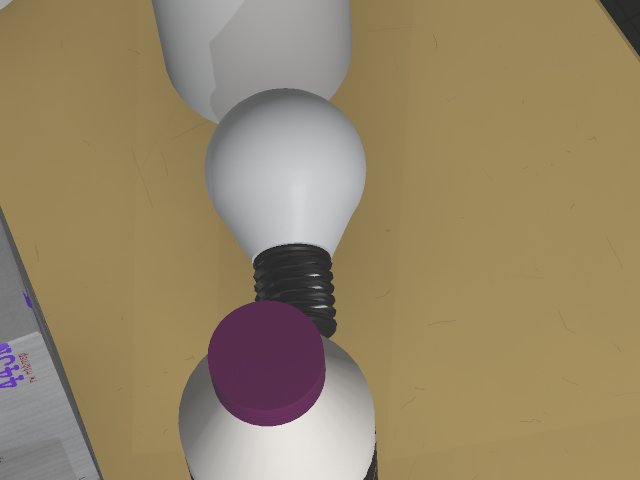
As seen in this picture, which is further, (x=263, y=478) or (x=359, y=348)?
(x=359, y=348)

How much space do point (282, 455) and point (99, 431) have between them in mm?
157

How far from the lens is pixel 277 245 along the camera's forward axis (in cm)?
76.3

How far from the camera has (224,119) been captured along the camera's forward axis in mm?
778

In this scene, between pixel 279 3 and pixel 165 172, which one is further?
pixel 165 172

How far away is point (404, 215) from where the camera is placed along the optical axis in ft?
2.645

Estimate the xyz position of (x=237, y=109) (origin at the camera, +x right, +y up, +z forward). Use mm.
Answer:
(-27, 42, 775)

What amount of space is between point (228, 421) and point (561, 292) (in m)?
0.194

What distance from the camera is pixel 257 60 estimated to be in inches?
30.44

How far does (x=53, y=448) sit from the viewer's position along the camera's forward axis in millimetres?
656

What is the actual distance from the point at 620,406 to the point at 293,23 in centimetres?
16.3

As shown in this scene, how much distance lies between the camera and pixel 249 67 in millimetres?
777

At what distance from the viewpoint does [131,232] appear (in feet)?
2.650

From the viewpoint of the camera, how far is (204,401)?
64.3 centimetres

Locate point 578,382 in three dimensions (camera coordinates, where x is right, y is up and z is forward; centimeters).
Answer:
(8.4, -4.6, 78.1)

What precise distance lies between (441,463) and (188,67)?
6.08 inches

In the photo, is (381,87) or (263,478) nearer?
(263,478)

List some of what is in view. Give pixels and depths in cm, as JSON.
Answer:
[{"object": "bottle", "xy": [276, 403], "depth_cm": 61.1}]
